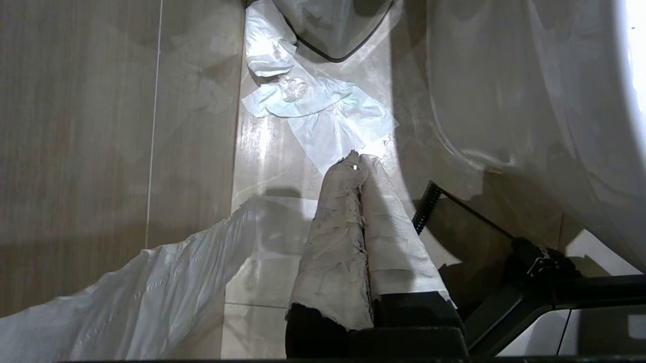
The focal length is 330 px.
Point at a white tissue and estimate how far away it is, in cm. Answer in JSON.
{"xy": [270, 37], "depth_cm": 55.0}
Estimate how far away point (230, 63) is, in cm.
52.4
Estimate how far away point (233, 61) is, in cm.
53.4
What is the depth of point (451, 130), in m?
0.575
